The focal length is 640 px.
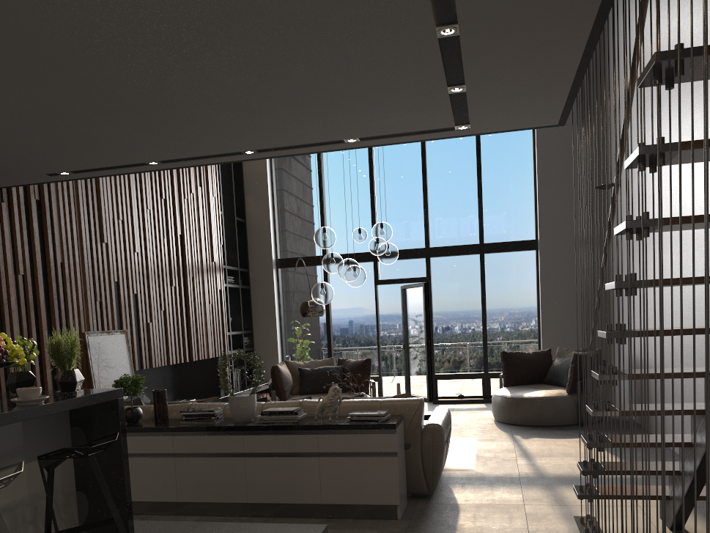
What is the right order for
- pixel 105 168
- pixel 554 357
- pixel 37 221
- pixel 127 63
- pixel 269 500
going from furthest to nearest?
pixel 554 357
pixel 37 221
pixel 105 168
pixel 269 500
pixel 127 63

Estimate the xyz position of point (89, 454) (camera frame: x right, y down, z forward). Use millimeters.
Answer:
(-1165, 815, 2702)

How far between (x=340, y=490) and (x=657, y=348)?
4.09 m

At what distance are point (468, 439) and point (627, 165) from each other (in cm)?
513

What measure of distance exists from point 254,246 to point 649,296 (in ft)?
20.6

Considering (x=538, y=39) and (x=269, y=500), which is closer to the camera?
(x=538, y=39)

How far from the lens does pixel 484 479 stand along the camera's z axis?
210 inches

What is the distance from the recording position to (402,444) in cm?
467

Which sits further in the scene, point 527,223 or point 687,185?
point 527,223

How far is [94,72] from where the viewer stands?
3134mm

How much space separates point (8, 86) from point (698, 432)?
3.92 m

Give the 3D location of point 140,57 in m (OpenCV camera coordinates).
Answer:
(-0.95, -0.91, 3.00)

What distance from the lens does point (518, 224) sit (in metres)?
10.3

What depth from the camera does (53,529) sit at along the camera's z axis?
3.05 metres

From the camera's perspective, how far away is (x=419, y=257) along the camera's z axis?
34.5 ft

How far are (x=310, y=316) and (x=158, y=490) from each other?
3.60 meters

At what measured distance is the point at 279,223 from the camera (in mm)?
11170

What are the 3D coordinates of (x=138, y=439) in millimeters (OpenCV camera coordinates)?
(-1680, 1325, 4803)

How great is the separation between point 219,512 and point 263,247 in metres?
6.65

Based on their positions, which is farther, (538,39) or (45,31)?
(538,39)

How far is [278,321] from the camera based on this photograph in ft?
35.7

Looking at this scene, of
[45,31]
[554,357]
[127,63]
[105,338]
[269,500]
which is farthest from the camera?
[554,357]

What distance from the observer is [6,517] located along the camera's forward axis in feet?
9.09
